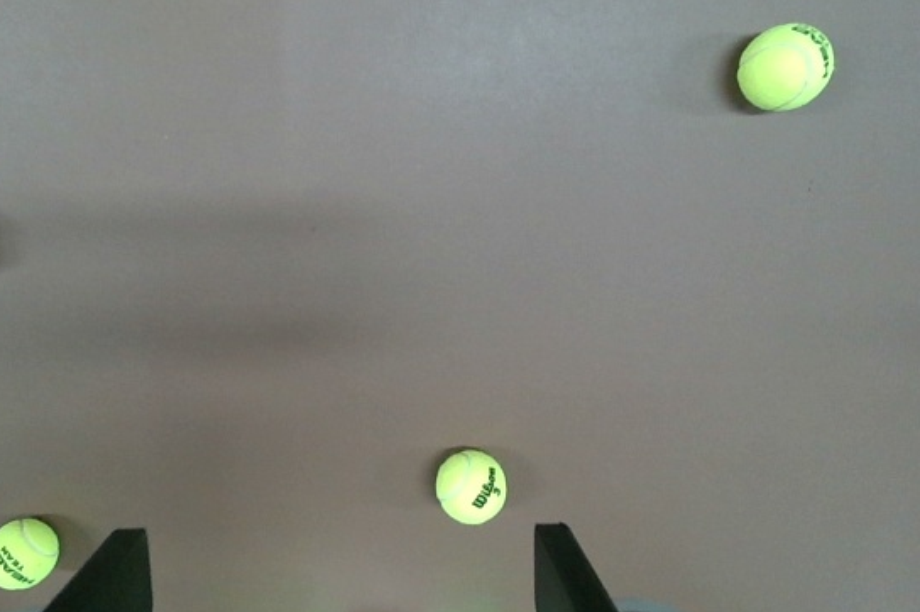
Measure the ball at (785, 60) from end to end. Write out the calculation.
Physical span ≈ 6.5 cm
Edges: (785, 24), (785, 110)
Span in the image = 110 − 24 = 86 px
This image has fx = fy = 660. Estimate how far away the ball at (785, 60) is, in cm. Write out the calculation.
Distance from the camera = focal length × physical span / span in the image = 660 × 6.5 / 86 = 49.9 cm
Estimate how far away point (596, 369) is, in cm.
63.3
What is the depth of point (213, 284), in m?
0.619
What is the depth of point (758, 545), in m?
0.683
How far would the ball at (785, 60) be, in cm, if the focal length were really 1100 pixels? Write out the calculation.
Distance from the camera = focal length × physical span / span in the image = 1100 × 6.5 / 86 = 83.1 cm
